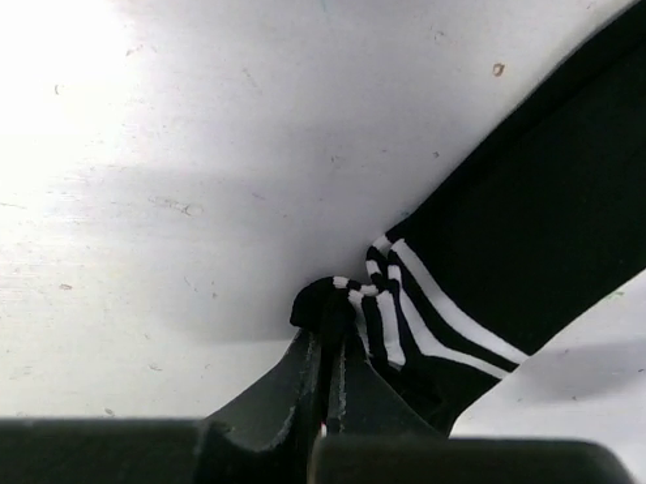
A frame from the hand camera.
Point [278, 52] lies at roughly 102 mm from the camera.
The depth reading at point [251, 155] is 114 mm.
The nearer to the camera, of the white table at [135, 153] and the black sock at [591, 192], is the white table.
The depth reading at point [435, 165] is 124 mm.
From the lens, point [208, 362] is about 151 mm away.
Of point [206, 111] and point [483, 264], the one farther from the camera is point [483, 264].
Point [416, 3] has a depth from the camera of 101 mm.
